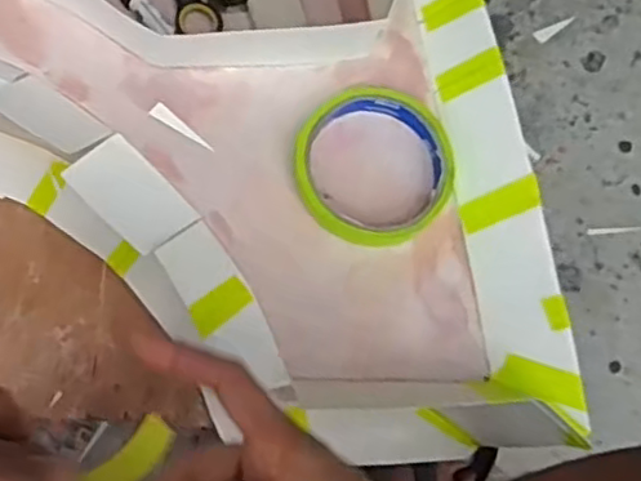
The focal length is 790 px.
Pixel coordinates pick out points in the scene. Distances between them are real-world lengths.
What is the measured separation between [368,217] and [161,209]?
0.393 ft

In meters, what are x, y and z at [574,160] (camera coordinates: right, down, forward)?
(0.270, -0.087, 0.915)

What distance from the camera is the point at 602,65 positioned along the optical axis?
94.6 cm

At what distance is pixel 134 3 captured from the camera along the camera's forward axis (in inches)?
21.88

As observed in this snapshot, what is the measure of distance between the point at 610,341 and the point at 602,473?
42.1 centimetres

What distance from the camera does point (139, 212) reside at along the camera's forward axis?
446 millimetres

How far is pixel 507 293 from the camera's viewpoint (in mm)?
457

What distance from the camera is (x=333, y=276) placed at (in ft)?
1.518

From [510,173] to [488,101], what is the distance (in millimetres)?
44

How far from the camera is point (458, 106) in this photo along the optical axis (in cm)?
48.1

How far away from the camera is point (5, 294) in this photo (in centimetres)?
55.9

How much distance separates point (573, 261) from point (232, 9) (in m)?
0.488

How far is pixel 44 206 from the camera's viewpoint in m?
0.574

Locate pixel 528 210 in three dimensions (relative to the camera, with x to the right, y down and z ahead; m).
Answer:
(0.111, -0.016, 0.457)

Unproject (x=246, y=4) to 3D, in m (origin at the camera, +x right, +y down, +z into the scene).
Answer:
(-0.055, -0.171, 0.572)

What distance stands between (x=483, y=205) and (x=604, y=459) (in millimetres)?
162

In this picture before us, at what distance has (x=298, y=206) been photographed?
0.469 metres

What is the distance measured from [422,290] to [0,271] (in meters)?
0.313
